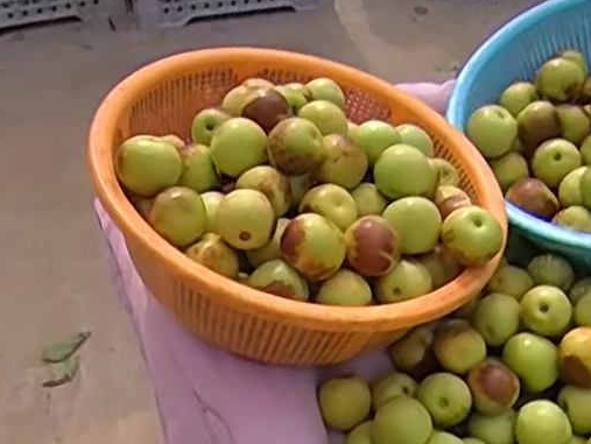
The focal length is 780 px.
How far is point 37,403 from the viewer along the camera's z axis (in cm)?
92.3

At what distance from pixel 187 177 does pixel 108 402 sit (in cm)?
51.9

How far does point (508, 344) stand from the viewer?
19.57 inches

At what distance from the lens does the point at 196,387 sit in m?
0.486

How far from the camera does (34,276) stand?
1044 millimetres

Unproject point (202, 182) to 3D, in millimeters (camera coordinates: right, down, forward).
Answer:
(-58, -25, 487)

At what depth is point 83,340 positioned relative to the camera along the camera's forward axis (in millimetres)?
966

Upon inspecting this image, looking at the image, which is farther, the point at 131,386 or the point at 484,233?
the point at 131,386

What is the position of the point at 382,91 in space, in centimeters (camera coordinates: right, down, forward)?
(6.7, -10.0, 59.3)

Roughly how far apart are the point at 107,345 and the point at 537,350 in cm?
61.0

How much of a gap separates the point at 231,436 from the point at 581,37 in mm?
432

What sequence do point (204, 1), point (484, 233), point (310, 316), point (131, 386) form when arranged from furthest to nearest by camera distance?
point (204, 1)
point (131, 386)
point (484, 233)
point (310, 316)

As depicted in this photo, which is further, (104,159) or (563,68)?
(563,68)

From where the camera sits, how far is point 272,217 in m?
0.425

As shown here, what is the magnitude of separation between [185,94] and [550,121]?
27.5 cm

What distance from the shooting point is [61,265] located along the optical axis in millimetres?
1037

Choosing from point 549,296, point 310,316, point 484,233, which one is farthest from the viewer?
point 549,296

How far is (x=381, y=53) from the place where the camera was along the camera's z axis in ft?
5.323

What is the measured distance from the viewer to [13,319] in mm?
1012

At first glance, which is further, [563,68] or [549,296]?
[563,68]

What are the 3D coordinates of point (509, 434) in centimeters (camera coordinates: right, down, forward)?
(13.0, 12.9, 48.1)

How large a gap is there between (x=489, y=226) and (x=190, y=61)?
0.238 meters

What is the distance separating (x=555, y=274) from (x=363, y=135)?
0.167m
